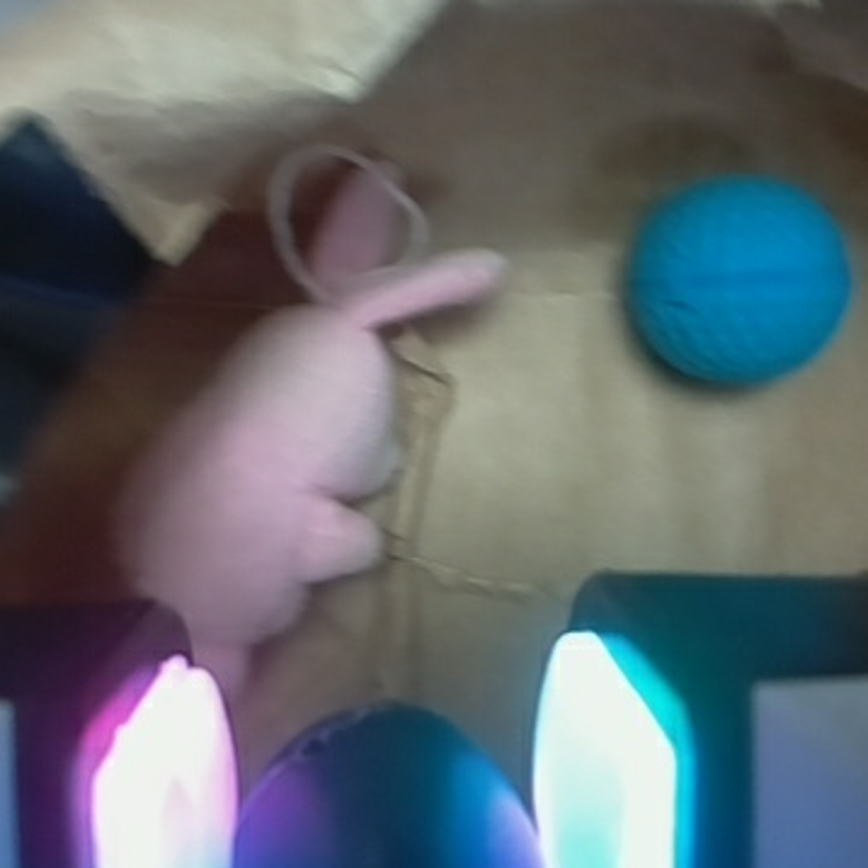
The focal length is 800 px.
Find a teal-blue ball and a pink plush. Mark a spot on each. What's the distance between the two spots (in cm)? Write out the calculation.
Teal-blue ball: pixel (738, 267), depth ≈ 13.7 cm
Pink plush: pixel (236, 517), depth ≈ 13.8 cm
Offset in the image plane ≈ 9.7 cm
Depth offset = 13.8 - 13.7 = 0.1 cm
Total distance = √(offset in the image plane² + depth offset²) = √(9.7² + 0.1²) = 9.7 cm
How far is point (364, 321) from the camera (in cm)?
14.4
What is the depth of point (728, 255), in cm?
13.8
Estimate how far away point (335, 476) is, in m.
0.14
